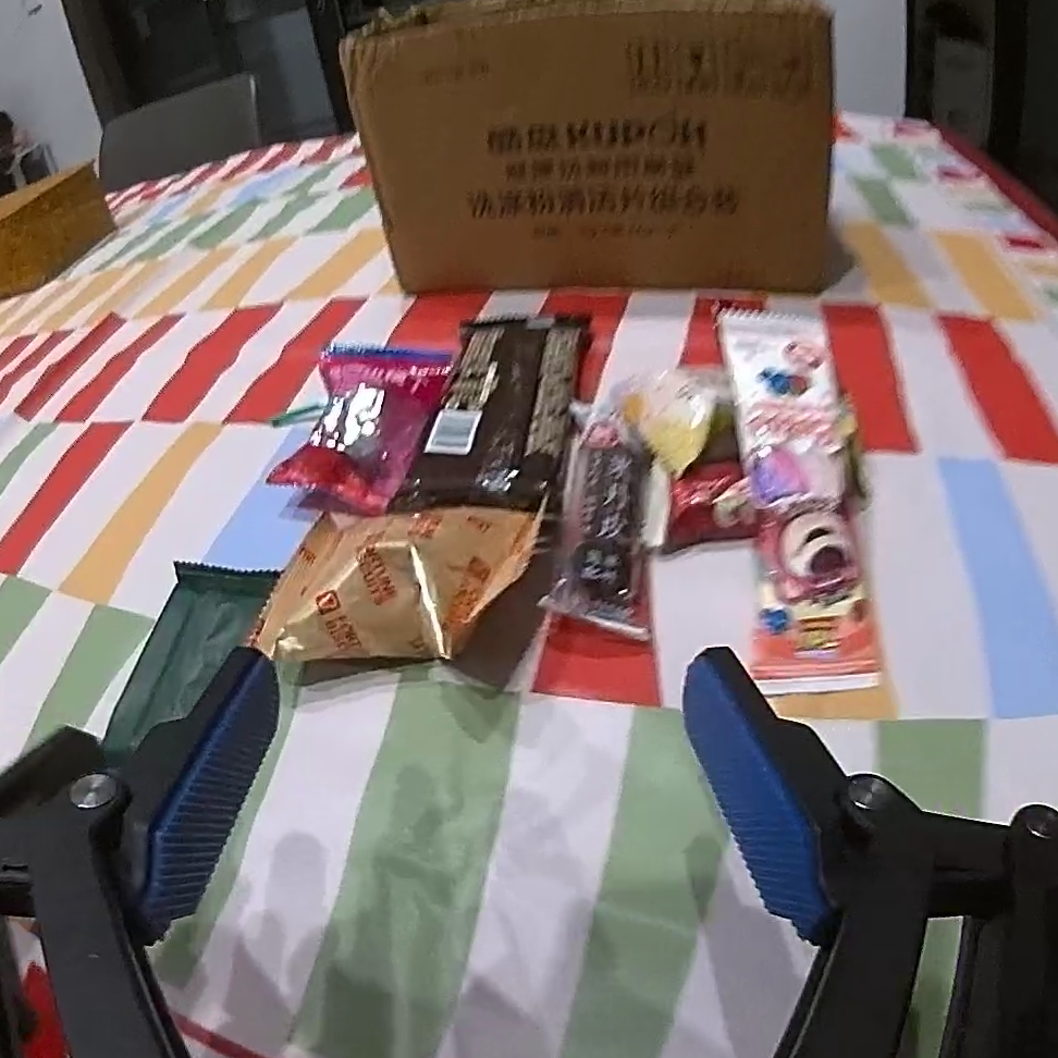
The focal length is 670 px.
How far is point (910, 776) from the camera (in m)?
0.141
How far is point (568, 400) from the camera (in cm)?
26.4
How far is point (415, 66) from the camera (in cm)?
27.5
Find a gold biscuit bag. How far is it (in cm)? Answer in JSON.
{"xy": [371, 588], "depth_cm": 18.6}
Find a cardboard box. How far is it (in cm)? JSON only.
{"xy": [565, 136], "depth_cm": 28.7}
